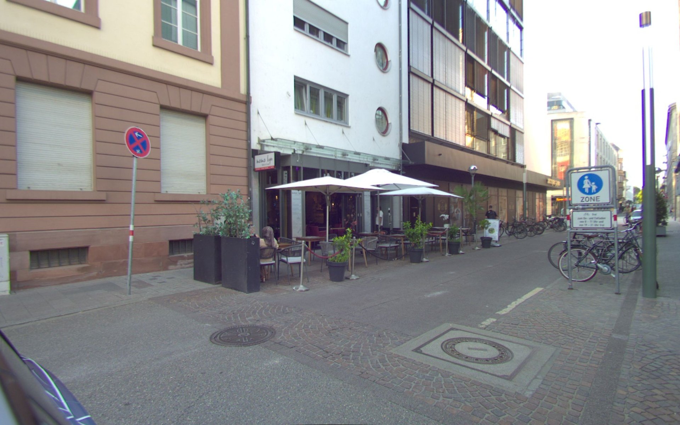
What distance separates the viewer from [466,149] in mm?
22897

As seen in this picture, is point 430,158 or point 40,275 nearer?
point 40,275

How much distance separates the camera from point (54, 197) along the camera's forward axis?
23.8ft

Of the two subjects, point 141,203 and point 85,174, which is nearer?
point 85,174

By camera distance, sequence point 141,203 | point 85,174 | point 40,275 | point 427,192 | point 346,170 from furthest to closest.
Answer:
point 346,170 > point 427,192 > point 141,203 > point 85,174 > point 40,275

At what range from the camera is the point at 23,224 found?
6.92 meters

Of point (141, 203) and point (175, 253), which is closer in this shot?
point (141, 203)

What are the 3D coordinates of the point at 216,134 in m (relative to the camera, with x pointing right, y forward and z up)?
(-3.33, 9.95, 2.09)

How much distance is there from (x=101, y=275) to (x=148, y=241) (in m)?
1.21

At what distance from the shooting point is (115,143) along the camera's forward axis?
8073mm

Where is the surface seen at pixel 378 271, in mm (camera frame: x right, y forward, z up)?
(1124, 9166, -1509)

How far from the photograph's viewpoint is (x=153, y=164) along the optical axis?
870cm

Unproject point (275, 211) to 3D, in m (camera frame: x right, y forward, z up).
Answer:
(-2.32, 13.80, -0.02)

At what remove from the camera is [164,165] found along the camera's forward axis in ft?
29.9

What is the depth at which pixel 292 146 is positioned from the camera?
12.1m

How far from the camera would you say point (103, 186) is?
7.93m

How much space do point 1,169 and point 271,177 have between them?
867 centimetres

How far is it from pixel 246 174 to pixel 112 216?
3750mm

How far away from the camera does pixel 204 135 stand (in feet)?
32.5

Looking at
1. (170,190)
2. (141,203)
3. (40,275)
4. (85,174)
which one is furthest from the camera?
(170,190)

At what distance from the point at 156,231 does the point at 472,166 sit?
1447 centimetres

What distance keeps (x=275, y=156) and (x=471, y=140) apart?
17.4m

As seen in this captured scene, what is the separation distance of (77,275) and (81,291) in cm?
101
